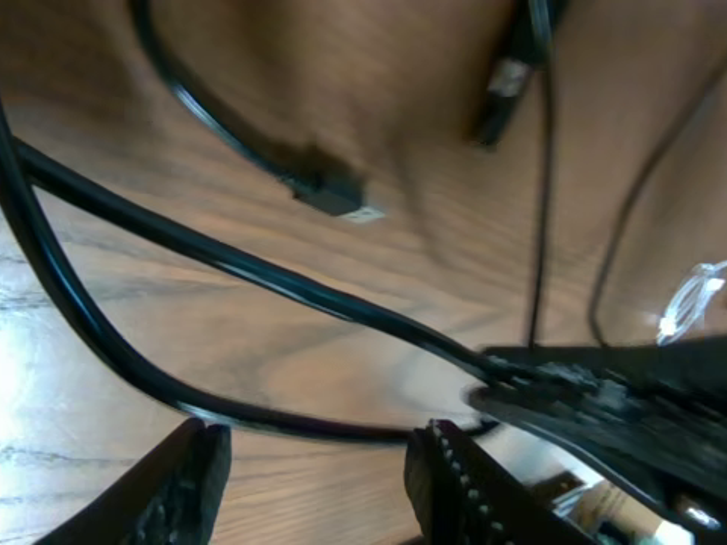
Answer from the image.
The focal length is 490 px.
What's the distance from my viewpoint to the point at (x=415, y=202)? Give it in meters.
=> 0.20 meters
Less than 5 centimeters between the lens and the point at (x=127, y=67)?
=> no
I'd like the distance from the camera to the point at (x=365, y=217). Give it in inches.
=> 7 inches
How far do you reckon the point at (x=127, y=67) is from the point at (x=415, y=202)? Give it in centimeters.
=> 12 centimeters
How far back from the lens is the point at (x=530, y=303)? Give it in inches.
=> 13 inches
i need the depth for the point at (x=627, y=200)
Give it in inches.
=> 14 inches
